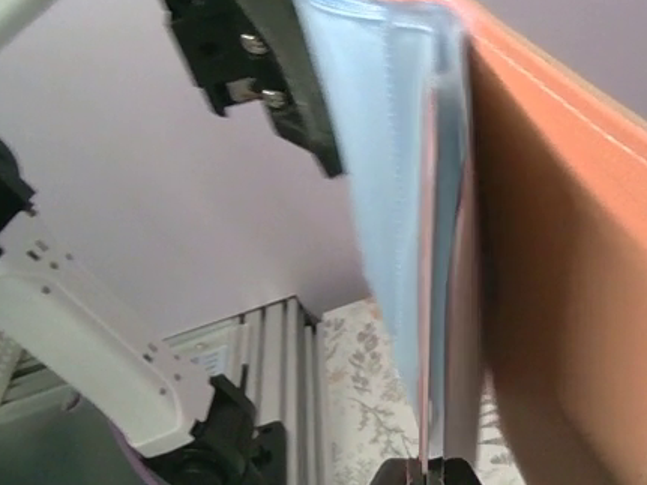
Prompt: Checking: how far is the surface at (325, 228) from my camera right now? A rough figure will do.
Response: Approximately 80 centimeters.

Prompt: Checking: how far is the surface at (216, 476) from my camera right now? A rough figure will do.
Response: Approximately 51 centimeters.

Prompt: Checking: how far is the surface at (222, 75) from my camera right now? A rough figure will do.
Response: Approximately 24 centimeters.

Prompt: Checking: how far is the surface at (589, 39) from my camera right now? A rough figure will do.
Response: Approximately 67 centimeters.

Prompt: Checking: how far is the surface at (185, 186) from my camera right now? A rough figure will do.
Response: Approximately 77 centimeters.

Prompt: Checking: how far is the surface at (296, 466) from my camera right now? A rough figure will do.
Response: Approximately 63 centimeters.

